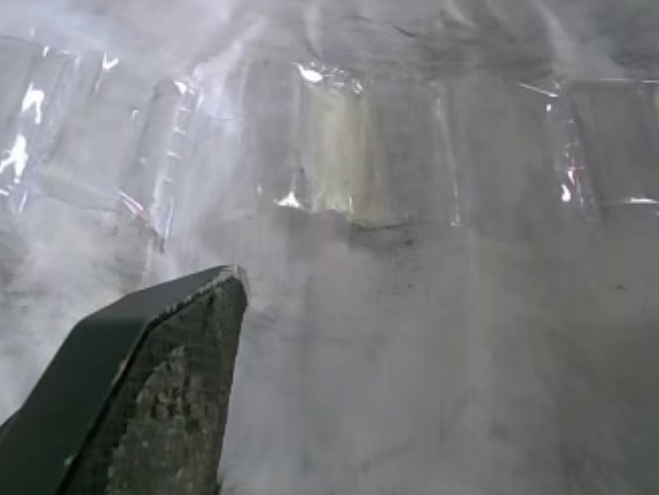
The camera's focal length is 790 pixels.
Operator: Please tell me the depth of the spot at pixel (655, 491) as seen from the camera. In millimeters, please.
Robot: Estimated at 86 millimeters.
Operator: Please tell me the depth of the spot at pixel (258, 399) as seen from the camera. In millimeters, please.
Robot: Estimated at 99 millimeters.
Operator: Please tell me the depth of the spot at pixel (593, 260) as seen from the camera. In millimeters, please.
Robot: Estimated at 106 millimeters.
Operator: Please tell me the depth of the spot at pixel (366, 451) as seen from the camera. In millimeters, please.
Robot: Estimated at 94 millimeters.
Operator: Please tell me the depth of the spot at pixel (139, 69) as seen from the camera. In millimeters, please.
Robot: Estimated at 133 millimeters.
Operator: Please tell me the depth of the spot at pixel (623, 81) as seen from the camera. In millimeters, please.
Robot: Estimated at 125 millimeters.
